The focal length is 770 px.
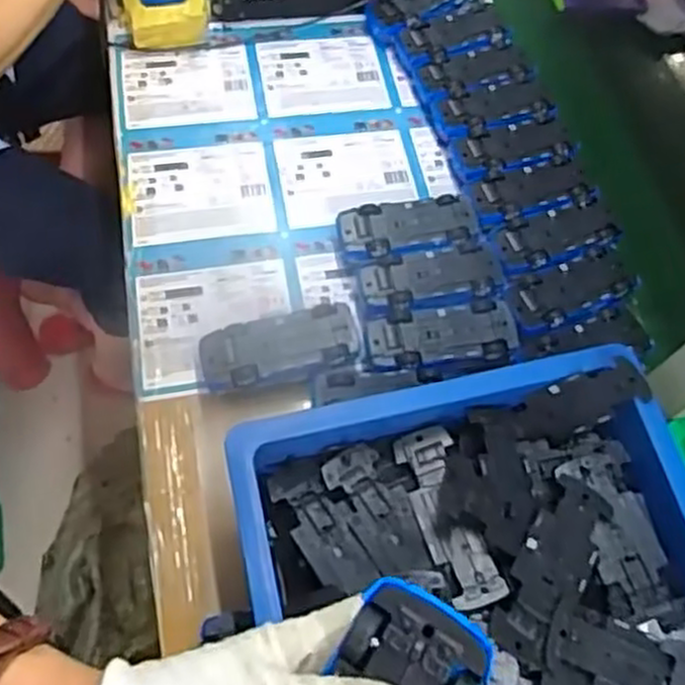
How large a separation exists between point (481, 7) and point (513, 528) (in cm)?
58.2

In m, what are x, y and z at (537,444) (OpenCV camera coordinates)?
(0.152, 0.077, 0.607)

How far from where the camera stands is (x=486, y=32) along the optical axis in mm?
806

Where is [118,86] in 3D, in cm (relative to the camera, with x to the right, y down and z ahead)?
(-23.3, -26.7, 77.9)

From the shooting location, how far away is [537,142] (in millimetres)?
748

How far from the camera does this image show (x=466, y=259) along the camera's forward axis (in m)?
0.68

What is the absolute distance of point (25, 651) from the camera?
0.31 meters

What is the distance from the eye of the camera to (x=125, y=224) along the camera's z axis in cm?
71.2

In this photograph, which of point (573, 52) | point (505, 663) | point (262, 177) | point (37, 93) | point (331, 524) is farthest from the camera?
point (37, 93)

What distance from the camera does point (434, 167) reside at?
76.8 centimetres

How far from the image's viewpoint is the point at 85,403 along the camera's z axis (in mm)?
1354

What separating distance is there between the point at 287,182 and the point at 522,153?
0.23m

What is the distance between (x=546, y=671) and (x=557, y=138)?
19.09 inches

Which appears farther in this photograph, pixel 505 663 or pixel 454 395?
pixel 454 395

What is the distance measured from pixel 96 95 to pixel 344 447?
2.631ft

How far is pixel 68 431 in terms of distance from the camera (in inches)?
53.22

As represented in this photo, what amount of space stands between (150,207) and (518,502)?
42.4 centimetres

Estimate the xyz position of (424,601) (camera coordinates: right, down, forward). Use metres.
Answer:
(0.031, 0.095, 0.298)

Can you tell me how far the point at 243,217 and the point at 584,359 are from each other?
1.118 feet

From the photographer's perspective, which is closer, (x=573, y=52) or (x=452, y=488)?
(x=452, y=488)

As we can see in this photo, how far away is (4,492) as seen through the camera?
4.350ft

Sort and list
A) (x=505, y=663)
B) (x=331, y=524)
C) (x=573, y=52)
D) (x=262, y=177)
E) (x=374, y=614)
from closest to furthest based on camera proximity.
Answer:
(x=374, y=614)
(x=505, y=663)
(x=331, y=524)
(x=262, y=177)
(x=573, y=52)

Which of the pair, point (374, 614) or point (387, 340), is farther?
point (387, 340)
